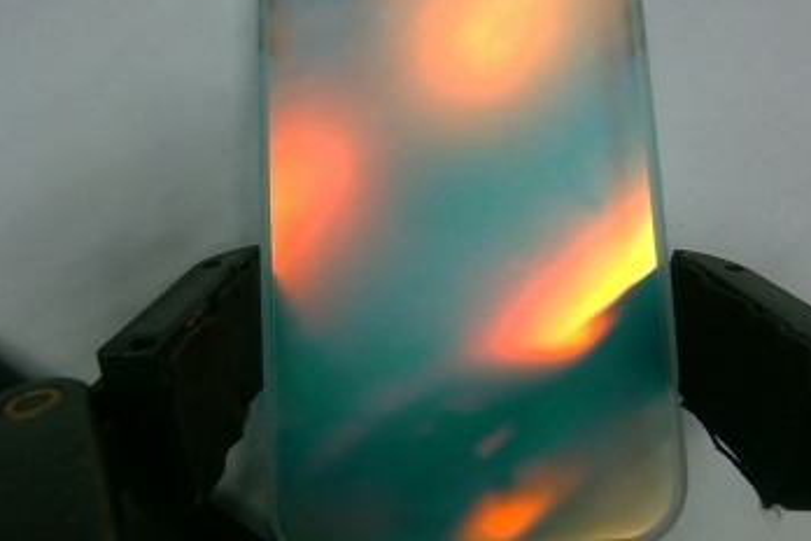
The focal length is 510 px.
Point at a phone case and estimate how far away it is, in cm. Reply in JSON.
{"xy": [469, 385], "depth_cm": 8.2}
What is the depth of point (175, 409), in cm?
6.2
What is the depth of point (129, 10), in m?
0.103
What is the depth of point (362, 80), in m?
0.088
